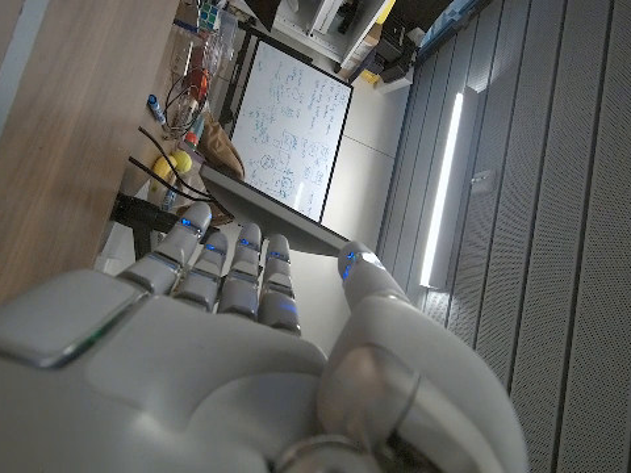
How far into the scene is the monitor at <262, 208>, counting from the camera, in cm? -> 56.0 cm
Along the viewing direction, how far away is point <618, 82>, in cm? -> 131.2 cm
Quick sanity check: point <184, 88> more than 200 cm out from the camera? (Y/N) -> N
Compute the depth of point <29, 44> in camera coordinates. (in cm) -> 18.1 cm
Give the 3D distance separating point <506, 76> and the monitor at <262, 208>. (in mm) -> 1960 mm
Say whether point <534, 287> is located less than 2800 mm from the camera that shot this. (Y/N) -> Y
